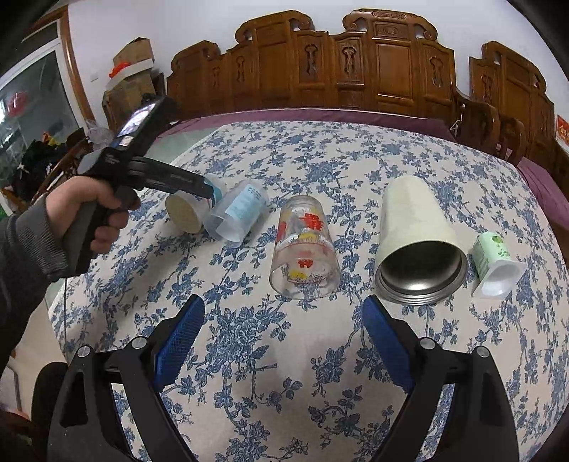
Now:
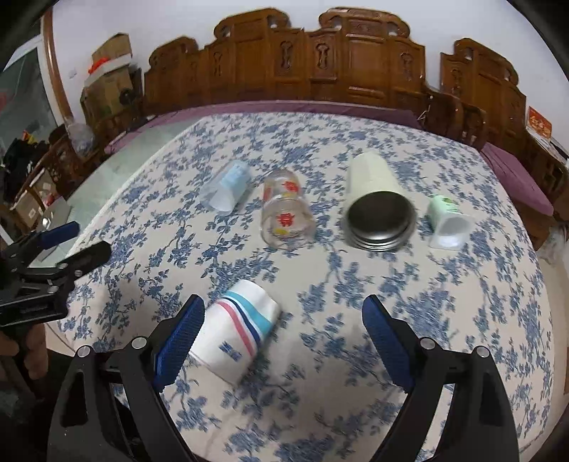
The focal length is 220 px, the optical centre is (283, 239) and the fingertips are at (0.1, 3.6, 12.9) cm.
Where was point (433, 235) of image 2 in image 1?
[478, 282]
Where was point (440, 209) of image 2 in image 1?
[491, 253]
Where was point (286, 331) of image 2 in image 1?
[292, 402]
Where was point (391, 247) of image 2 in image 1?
[430, 301]
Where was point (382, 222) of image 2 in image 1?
[422, 268]
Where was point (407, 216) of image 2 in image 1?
[453, 264]
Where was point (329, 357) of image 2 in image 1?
[338, 434]
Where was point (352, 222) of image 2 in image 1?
[386, 268]
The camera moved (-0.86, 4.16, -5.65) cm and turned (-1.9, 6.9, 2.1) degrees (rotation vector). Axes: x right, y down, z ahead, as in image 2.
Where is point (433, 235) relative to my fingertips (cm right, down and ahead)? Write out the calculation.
Match in image 1: (478, 282)
Lens distortion: too large to triangulate
Estimated depth ≈ 25.0 cm
Right of the camera ≈ 20.6 cm
Down from the camera ≈ -0.6 cm
Offset = (right, down, depth) - fingertips = (20.6, -0.6, 25.0) - (0.1, 3.6, 12.9) = (20.5, -4.2, 12.1) cm
Between the fingers? no
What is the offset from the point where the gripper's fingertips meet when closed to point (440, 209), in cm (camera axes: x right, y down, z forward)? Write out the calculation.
Match in image 1: (491, 253)
Lens distortion: too large to triangulate
Estimated depth ≈ 24.2 cm
Right of the camera ≈ 21.6 cm
Down from the camera ≈ -4.1 cm
Offset = (right, down, depth) - fingertips = (21.6, -4.1, 24.2) - (0.1, 3.6, 12.9) = (21.5, -7.7, 11.3) cm
Between the fingers? no
